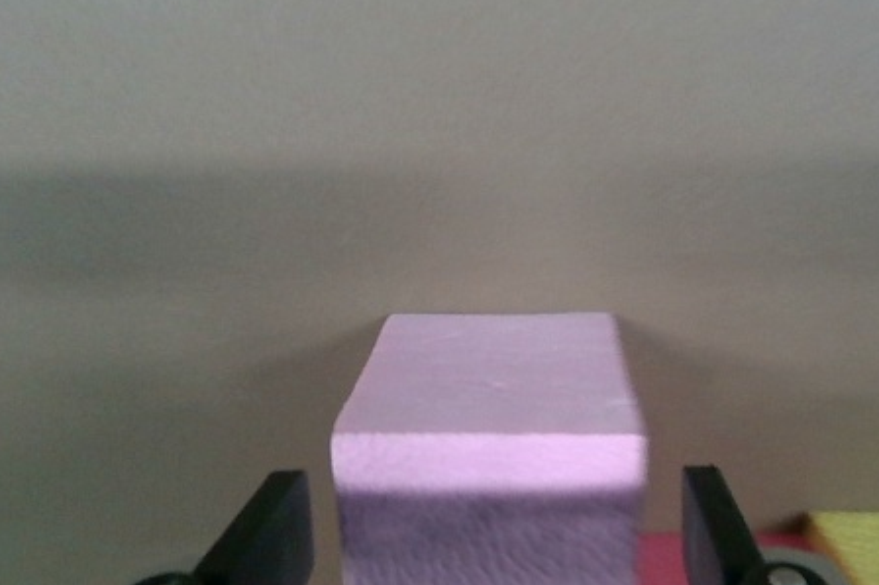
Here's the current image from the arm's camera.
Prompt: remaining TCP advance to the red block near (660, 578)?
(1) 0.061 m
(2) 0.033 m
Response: 2

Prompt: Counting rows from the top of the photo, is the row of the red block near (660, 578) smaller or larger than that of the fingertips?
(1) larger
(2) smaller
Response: 1

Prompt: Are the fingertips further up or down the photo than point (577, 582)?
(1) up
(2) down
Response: 1

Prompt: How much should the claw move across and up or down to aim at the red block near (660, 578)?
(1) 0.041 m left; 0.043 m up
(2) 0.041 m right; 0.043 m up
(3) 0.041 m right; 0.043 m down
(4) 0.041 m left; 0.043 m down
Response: 3

